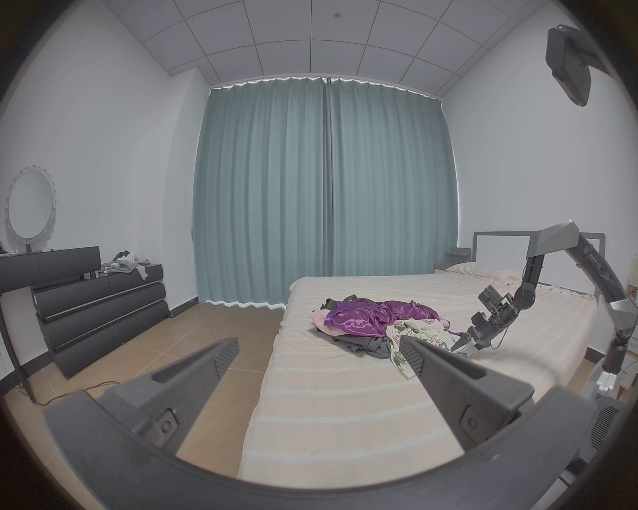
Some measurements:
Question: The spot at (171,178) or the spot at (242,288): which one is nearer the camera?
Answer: spot at (171,178)

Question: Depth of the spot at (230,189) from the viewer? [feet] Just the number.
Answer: 5.7

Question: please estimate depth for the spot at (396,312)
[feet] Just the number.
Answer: 1.9

